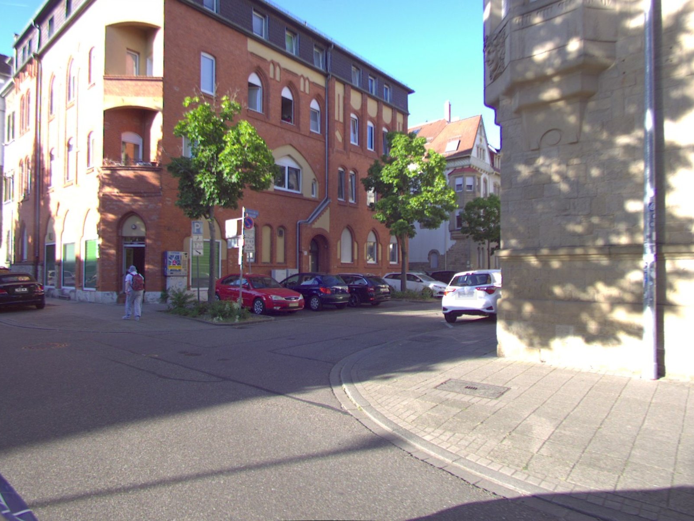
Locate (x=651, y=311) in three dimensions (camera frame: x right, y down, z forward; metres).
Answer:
(3.93, 0.64, 5.76)

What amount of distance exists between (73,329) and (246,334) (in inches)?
187

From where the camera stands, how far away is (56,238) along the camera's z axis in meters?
21.7

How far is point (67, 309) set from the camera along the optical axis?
54.0 ft

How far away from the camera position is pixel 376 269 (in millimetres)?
29828

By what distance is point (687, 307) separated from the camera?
5761mm

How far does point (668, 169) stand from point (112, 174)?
18.6 meters

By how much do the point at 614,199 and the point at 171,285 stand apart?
53.6 feet

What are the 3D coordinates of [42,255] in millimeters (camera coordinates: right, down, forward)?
(-16615, -281, 22950)

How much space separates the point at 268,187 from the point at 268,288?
3858 millimetres

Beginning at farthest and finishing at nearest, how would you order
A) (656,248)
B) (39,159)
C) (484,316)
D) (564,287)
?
1. (39,159)
2. (484,316)
3. (564,287)
4. (656,248)

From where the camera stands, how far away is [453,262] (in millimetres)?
43400

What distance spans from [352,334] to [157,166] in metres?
12.2

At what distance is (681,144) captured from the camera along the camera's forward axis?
19.0ft

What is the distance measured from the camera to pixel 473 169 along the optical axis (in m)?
42.9

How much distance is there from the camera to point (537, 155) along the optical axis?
6.91 m

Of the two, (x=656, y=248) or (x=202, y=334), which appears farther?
(x=202, y=334)

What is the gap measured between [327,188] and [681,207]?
70.3 feet

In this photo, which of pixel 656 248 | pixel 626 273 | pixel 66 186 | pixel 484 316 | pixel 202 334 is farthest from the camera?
pixel 66 186

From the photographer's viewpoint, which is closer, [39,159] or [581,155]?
[581,155]

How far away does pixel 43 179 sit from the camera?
76.3ft

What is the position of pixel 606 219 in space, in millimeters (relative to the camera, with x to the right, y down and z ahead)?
(3688, -576, 6323)

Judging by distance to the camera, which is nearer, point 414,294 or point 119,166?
point 119,166
